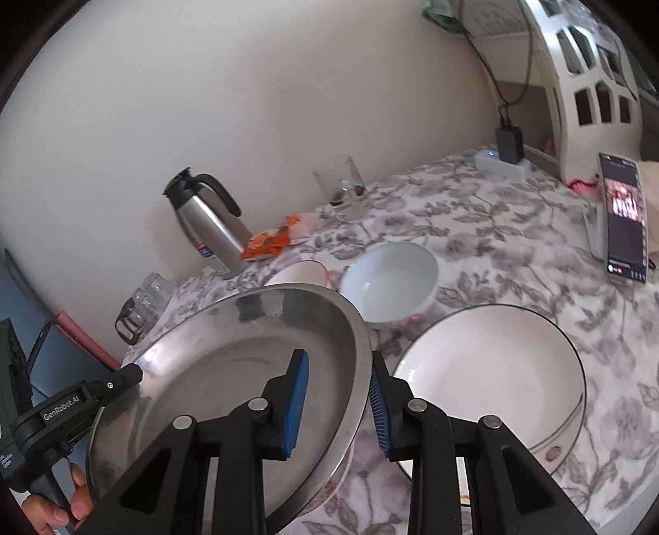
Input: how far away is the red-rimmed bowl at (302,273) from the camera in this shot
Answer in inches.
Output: From the look of it, the red-rimmed bowl at (302,273) is 14in from the camera.
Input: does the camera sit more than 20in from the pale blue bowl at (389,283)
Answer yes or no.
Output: no
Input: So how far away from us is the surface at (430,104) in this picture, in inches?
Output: In camera coordinates, the surface at (430,104) has a depth of 17in.
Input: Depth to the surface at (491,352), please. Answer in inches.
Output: From where the picture was taken, the surface at (491,352) is about 8in away.
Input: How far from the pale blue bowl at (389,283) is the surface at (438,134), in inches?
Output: From the surface at (438,134) to the pale blue bowl at (389,283) it is 18in.
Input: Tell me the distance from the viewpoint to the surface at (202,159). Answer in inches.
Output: The distance from the camera to the surface at (202,159) comes out to 20in.
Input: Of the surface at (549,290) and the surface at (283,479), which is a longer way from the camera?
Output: Of the pair the surface at (549,290) and the surface at (283,479), the one farther out is the surface at (549,290).
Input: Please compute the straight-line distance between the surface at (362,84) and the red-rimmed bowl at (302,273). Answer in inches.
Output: The vector from the surface at (362,84) to the red-rimmed bowl at (302,273) has a length of 18in.
